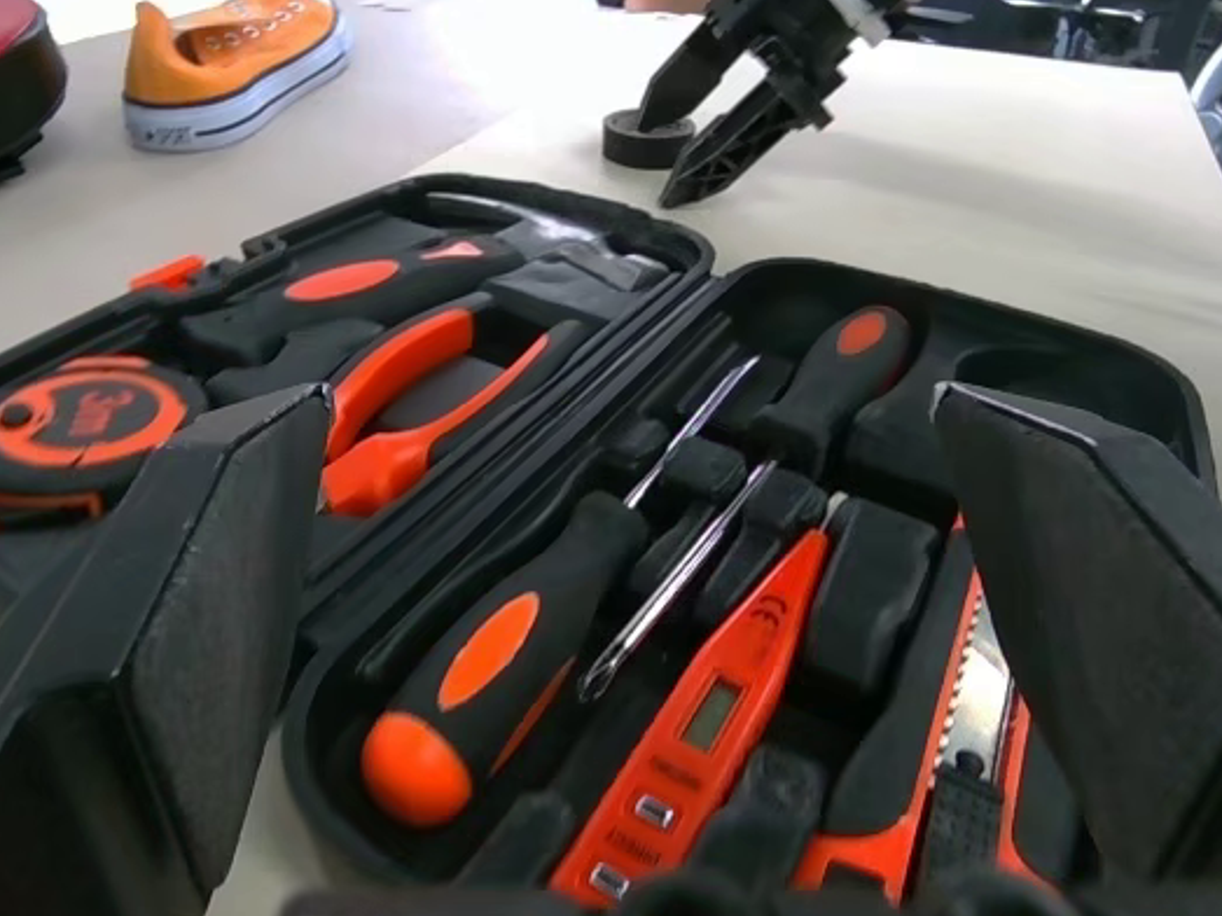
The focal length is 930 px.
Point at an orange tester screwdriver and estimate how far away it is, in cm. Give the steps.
Position in the image: (692, 751)
Opposite edges: (680, 682), (761, 734)
Size in pixels = sqrt((761 - 680)**2 + (734 - 682)**2) = 96 px
Real size ~ 1.7 cm
Depth = focal length * real size / size in pixels = 930 * 1.7 / 96 = 16.5 cm
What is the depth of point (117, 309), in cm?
27.1
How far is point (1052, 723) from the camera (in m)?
0.079
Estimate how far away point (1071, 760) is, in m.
0.076
